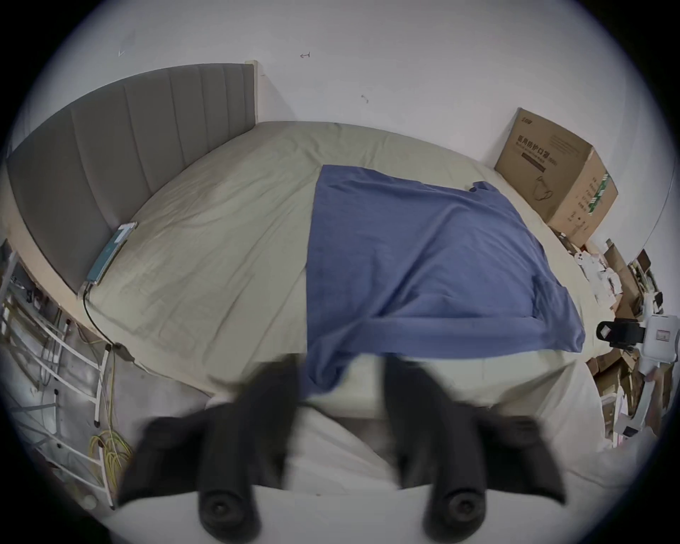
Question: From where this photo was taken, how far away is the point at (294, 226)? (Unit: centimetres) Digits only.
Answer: 31.2

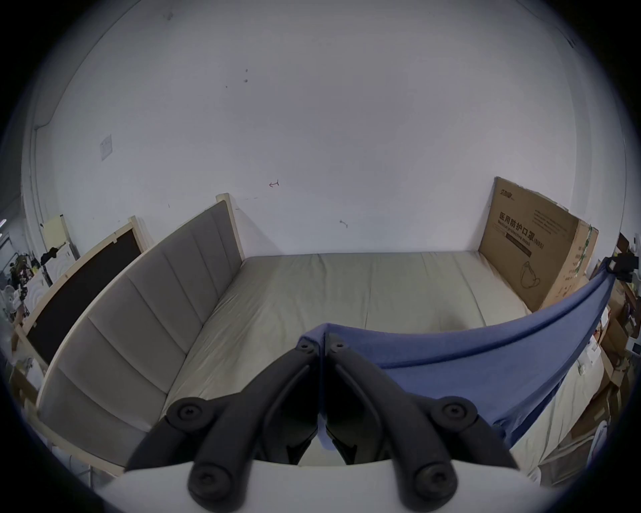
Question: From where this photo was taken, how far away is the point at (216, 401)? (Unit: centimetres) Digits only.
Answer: 5.1

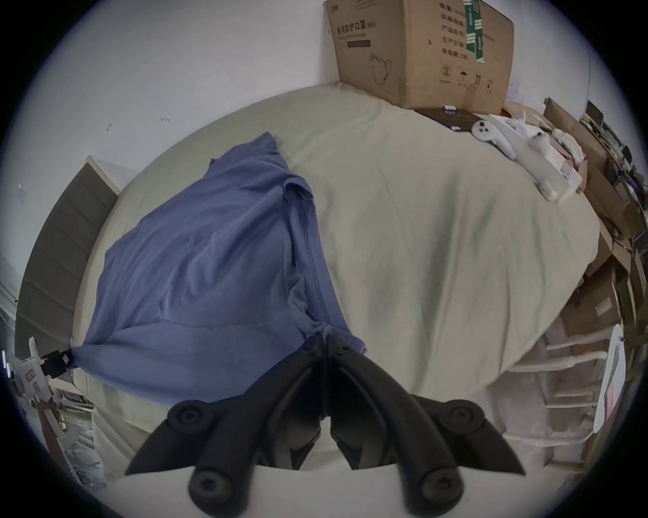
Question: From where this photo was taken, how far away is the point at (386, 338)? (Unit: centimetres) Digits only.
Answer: 16.3

